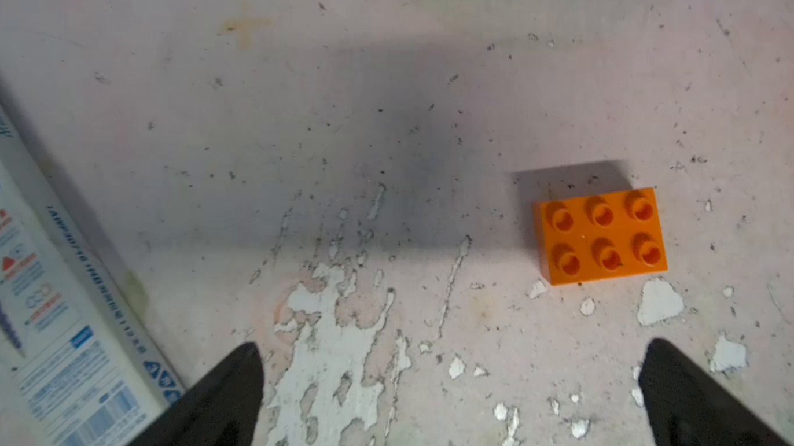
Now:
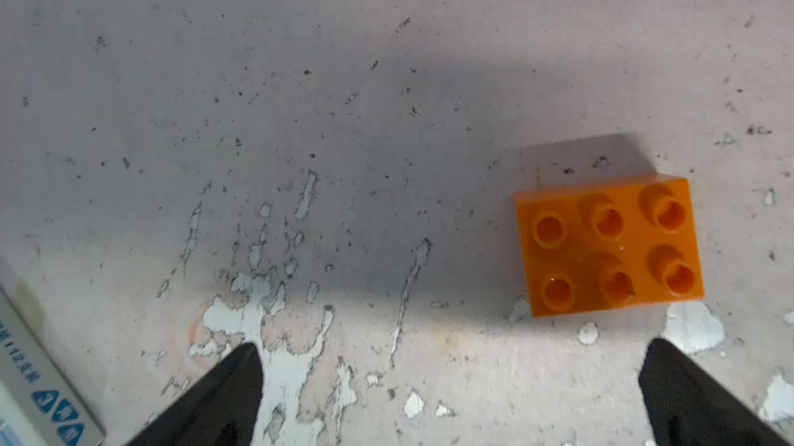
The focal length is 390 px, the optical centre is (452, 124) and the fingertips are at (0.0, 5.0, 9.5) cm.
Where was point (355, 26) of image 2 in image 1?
[418, 79]
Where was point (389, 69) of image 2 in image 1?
[442, 110]
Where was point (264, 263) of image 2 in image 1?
[341, 255]
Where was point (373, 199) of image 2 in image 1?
[428, 205]
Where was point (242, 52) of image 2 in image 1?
[331, 94]
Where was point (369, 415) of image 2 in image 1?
[421, 377]
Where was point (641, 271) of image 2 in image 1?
[626, 249]
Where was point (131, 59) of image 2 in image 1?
[242, 96]
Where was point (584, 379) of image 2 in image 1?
[585, 342]
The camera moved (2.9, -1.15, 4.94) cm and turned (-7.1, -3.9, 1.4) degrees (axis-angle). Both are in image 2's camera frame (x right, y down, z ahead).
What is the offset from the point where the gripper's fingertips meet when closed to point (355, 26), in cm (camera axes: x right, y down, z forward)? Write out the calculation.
Match in image 1: (418, 79)
Lens distortion: small
Corrected for the turn = (418, 79) rotated by (7.1, 3.9, -1.4) degrees = (442, 30)
Parallax in x = 442 − 355 = 87 px
Pixels from centre = 442 − 452 = -10 px
Depth = (focal length × move right − pixels from centre × move ahead) ÷ parallax = (390 × 2.9 − (-10) × 4.94) ÷ 87 = (1131 − (-49.4)) ÷ 87 = 1180.4 ÷ 87 = 13.6 cm
Right of the camera ≈ -3.4 cm
Down from the camera ≈ -3.2 cm
Offset = (right, down, depth) − fingertips = (-3.4, -3.2, 13.6) − (0.0, 5.0, 9.5) = (-3.4, -8.2, 4.1) cm
If I closed now, would that point be between the fingertips? no
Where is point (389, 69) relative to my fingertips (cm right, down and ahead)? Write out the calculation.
Match in image 1: (442, 110)
Lens distortion: small
Corrected for the turn = (442, 110) rotated by (7.1, 3.9, -1.4) degrees = (468, 61)
Parallax in x = 468 − 389 = 79 px
Pixels from centre = 468 − 452 = 16 px
Depth = (focal length × move right − pixels from centre × move ahead) ÷ parallax = (390 × 2.9 − 16 × 4.94) ÷ 79 = (1131 − 79.04) ÷ 79 = 1051.96 ÷ 79 = 13.3 cm
Right of the camera = (x − centre x) × depth ÷ focal length = (389 − 452) × 13.3 ÷ 390 = -2.1 cm
Down from the camera = (y − centre y) × depth ÷ focal length = (69 − 124) × 13.3 ÷ 390 = -1.9 cm
Offset = (right, down, depth) − fingertips = (-2.1, -1.9, 13.3) − (0.0, 5.0, 9.5) = (-2.1, -6.9, 3.8) cm
If I closed now, would that point be between the fingertips? no
